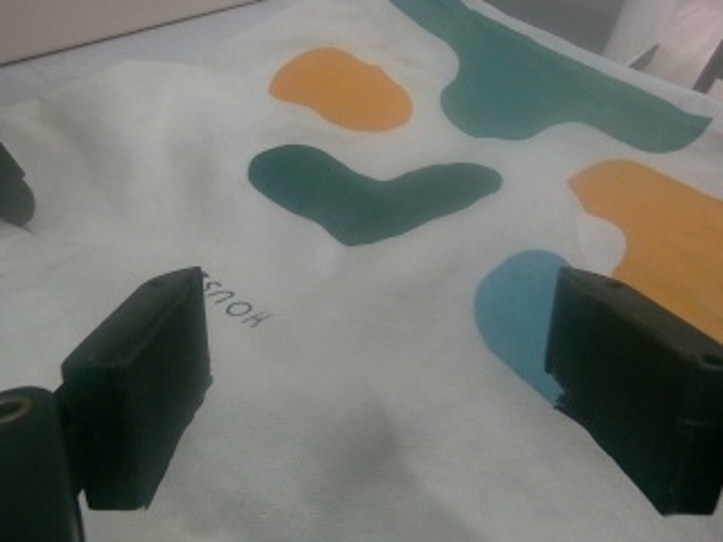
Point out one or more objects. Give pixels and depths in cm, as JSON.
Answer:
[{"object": "flat cloth", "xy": [362, 373], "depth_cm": 15.7}]

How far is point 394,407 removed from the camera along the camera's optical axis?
15.2cm

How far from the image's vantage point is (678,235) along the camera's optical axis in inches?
9.00

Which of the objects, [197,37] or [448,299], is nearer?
[448,299]

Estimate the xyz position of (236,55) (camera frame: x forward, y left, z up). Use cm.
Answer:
(32.4, 8.4, 14.5)

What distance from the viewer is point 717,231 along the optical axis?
0.231 m

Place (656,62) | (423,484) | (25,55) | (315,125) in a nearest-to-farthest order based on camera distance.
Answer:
1. (423,484)
2. (315,125)
3. (25,55)
4. (656,62)

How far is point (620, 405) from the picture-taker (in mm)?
83

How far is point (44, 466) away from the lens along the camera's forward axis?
0.051m

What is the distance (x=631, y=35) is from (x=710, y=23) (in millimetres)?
1274

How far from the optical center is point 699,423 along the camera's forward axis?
0.071 m

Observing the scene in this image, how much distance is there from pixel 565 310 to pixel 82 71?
0.373 metres

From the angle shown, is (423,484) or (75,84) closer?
(423,484)

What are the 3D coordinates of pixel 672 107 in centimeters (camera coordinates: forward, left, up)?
(27.0, -16.5, 8.8)

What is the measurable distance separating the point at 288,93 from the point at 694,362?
0.915 ft

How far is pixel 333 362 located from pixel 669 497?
10.1cm

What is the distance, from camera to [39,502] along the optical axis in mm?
46

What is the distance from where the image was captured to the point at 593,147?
276mm
